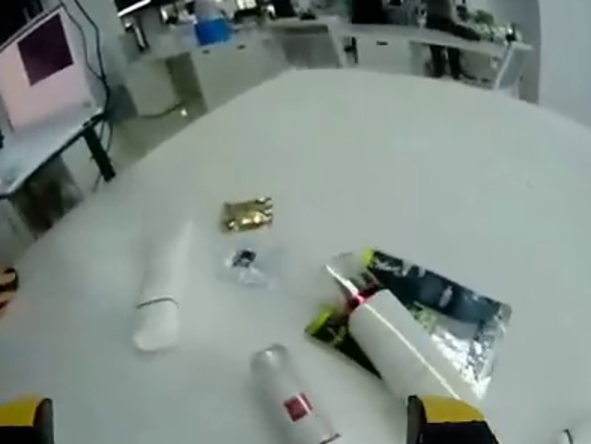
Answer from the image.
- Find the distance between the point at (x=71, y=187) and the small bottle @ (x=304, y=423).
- 80 inches
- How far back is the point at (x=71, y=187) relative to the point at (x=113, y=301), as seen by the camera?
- 52 inches
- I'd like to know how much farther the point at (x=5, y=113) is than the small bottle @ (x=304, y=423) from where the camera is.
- 13 inches
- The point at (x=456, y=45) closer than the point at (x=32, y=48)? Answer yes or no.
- no
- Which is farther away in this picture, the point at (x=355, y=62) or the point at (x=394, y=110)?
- the point at (x=355, y=62)
